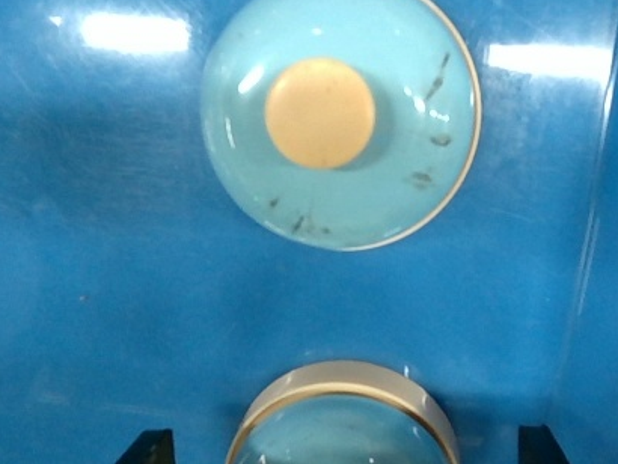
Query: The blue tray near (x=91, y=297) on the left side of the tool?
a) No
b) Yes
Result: b
